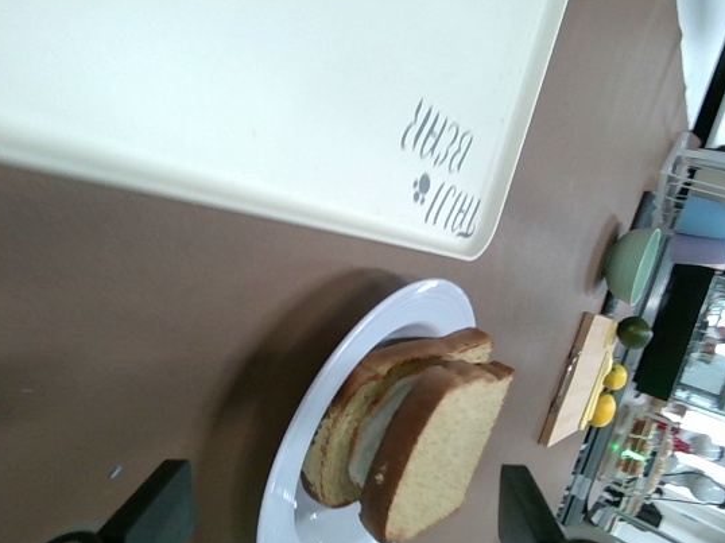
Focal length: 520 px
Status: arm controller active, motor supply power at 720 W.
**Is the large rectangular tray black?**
No, the large rectangular tray is white or cream.

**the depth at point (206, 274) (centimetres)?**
22.2

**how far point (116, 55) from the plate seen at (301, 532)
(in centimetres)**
25.4

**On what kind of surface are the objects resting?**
The objects are resting on a flat brown surface.

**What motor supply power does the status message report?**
720 W

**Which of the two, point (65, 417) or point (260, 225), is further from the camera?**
point (260, 225)

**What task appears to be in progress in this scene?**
Assembling a sandwich

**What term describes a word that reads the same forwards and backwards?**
Such a word is called a palindrome.

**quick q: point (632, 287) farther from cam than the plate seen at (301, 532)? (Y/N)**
Y

